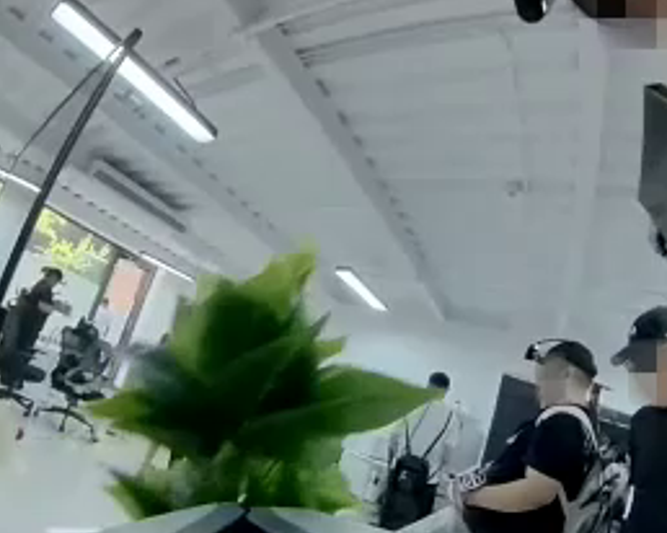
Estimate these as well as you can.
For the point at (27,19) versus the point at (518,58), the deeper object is the point at (27,19).
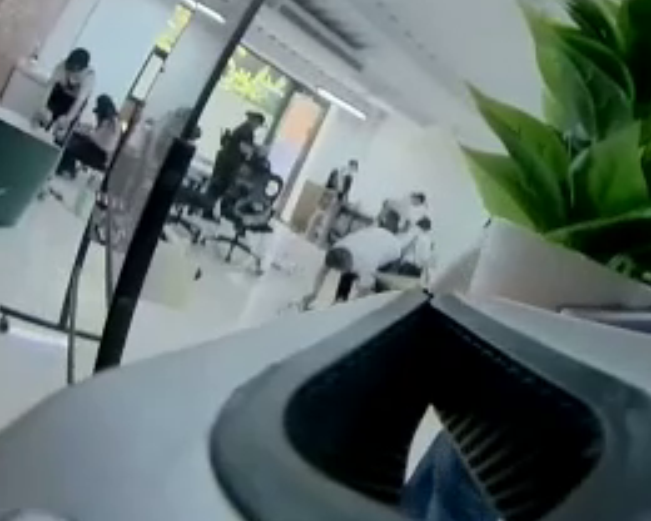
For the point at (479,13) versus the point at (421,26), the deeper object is the point at (421,26).
